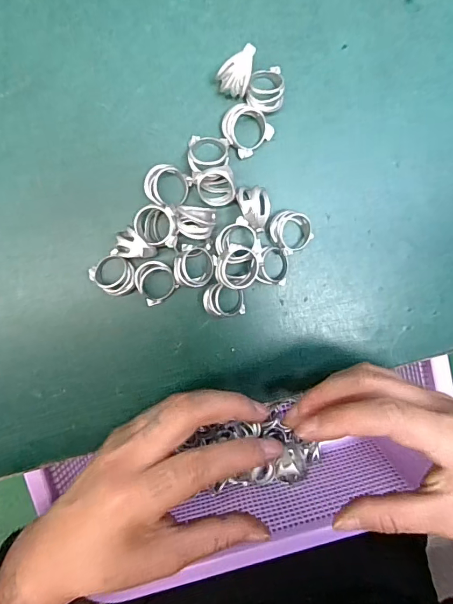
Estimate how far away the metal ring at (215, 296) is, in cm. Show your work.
Edges: (202, 300), (243, 300)
Real span ≈ 2.4 cm
Span in pixels = 243 − 202 = 41 px
Focal length ≈ 410 px
Distance = focal length × real span / span in pixels = 410 × 2.4 / 41 = 24.0 cm
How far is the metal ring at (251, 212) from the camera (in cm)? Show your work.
Edges: (246, 187), (260, 232)
Real span ≈ 2.6 cm
Span in pixels = √((260 − 246)² + (232 − 187)²) = 47 px
Distance = focal length × real span / span in pixels = 410 × 2.6 / 47 = 22.7 cm
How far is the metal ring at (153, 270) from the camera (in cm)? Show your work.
Edges: (145, 262), (164, 301)
Real span ≈ 2.5 cm
Span in pixels = √((164 − 145)² + (301 − 262)²) = 43 px
Distance = focal length × real span / span in pixels = 410 × 2.5 / 43 = 23.8 cm
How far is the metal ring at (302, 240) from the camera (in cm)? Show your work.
Edges: (268, 234), (313, 234)
Real span ≈ 2.6 cm
Span in pixels = 313 − 268 = 45 px
Distance = focal length × real span / span in pixels = 410 × 2.6 / 45 = 23.7 cm
